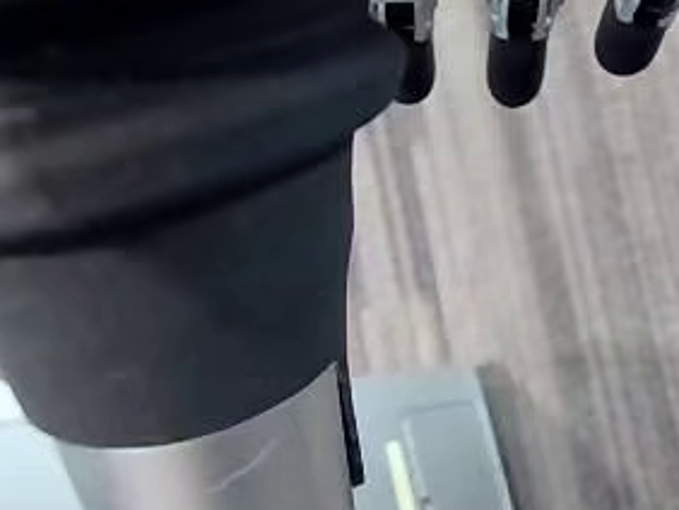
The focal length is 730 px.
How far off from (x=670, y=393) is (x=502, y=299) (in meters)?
0.15

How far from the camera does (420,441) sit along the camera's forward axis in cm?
53.3

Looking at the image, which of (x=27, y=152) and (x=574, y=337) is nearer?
(x=27, y=152)

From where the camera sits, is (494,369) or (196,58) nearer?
(196,58)

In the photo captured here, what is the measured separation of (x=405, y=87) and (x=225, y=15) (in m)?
0.12

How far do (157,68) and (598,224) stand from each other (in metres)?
0.52

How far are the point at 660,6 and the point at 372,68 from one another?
0.322 ft

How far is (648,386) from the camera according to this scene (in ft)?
1.64

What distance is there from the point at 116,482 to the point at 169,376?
0.02m

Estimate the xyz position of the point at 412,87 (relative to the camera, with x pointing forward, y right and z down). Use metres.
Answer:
(0.174, 0.018, -0.041)

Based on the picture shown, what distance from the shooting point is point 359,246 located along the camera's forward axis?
68.7cm

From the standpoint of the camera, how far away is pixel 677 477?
0.48 m

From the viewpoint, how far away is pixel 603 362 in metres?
0.52

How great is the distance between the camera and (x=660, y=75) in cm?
50.2

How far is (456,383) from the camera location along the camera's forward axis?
583mm

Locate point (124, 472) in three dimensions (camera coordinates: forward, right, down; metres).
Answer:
(0.075, -0.021, 0.022)

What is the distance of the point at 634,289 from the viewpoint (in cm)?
50.9

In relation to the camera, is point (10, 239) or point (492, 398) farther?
point (492, 398)

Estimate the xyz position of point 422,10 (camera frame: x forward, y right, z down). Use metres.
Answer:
(0.142, 0.017, -0.048)

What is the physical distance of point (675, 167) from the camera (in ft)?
1.62

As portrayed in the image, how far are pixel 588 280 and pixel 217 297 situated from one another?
50.7cm
